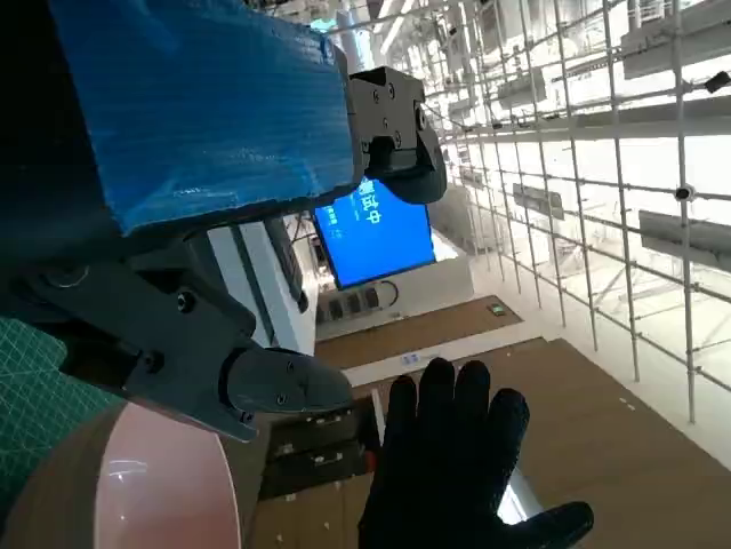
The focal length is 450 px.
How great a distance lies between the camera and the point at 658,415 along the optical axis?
270.9 cm

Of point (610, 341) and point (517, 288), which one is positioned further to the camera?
point (517, 288)

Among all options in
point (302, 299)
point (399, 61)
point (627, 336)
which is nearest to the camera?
point (302, 299)

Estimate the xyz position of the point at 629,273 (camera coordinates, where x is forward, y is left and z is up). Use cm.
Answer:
(338.7, -202.4, 2.7)

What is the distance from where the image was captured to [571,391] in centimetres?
307.2

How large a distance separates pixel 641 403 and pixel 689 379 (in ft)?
1.488

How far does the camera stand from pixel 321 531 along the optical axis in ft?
7.999

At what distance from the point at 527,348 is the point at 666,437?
1239mm

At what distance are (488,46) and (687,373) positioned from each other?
3472 millimetres

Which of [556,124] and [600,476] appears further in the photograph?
[556,124]

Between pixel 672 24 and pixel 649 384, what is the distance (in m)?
2.272

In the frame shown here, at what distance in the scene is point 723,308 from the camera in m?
2.760

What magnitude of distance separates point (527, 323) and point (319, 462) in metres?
2.366

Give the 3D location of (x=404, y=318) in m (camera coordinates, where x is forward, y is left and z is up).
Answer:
(4.737, -0.429, -0.432)

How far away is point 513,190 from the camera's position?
458.3 cm

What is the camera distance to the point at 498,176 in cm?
481.3

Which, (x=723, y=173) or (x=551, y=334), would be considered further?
(x=551, y=334)

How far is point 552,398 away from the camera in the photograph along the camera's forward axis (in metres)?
3.048

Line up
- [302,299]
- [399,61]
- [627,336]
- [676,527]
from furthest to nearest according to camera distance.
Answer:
[399,61] → [627,336] → [676,527] → [302,299]

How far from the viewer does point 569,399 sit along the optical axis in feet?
9.846

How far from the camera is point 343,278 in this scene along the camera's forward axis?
1.433m

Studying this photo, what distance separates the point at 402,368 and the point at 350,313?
1.009 metres

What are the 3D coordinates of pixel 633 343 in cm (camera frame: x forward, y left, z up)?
(341.0, -206.5, -50.7)
